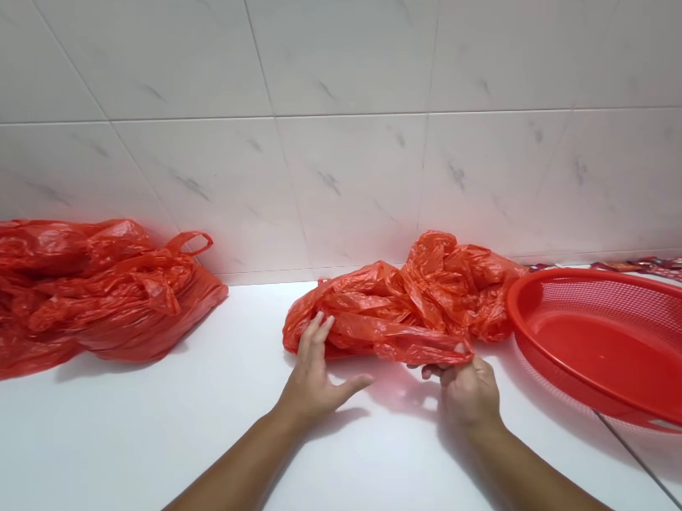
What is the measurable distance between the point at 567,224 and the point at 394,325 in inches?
23.84

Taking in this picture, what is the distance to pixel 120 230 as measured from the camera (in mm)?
537

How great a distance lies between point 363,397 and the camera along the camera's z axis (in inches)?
14.76

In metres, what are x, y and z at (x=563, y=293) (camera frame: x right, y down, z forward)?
(0.456, 0.103, 0.487)

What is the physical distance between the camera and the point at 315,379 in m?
0.33

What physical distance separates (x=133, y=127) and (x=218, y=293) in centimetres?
41.9

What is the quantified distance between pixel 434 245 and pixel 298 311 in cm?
28.4

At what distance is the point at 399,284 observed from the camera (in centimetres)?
43.4

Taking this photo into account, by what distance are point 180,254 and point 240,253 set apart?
0.12 metres

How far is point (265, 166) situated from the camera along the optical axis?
50.2cm

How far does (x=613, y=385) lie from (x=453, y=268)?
1.122 ft

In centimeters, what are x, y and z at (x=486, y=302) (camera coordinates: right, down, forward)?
(25.5, 11.0, 43.3)

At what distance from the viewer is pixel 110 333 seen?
441 mm

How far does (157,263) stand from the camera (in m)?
0.52

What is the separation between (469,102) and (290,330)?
566 mm

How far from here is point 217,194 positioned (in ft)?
1.79

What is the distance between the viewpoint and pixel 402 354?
0.30 metres

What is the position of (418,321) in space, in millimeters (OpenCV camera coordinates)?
(122, 138, 396)
